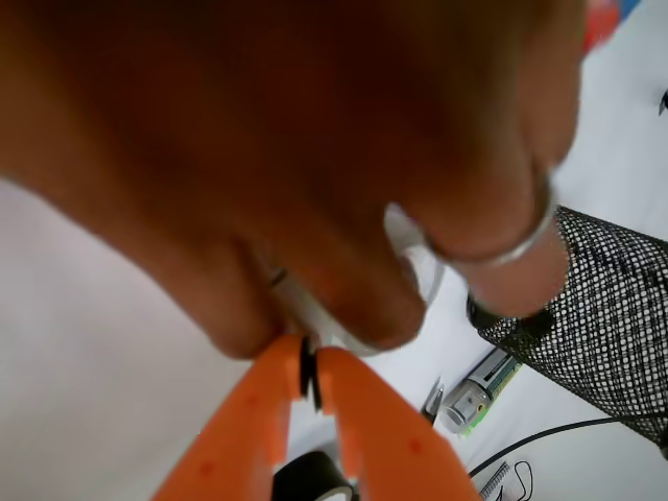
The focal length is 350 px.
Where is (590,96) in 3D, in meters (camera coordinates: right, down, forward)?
(0.126, -0.083, 0.183)

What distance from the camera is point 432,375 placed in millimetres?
216

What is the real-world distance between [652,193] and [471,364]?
334 mm

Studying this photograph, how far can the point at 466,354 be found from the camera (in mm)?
238

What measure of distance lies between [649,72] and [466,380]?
0.790ft

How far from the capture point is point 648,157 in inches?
12.67

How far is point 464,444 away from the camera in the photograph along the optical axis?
0.360 meters

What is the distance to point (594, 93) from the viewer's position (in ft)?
0.609

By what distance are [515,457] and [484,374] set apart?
62.1cm

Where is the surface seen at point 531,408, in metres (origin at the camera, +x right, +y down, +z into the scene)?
(0.283, 0.231, 0.544)

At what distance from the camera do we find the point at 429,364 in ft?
0.677

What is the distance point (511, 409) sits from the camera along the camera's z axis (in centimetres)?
44.3

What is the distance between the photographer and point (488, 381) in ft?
0.810

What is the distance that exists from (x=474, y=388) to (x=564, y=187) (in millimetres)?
142

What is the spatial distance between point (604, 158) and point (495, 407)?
26.7 centimetres

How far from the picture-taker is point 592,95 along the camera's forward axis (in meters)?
0.185

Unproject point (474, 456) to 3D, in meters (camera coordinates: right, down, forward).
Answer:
(0.151, 0.236, 0.421)

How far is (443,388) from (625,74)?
21.9 cm
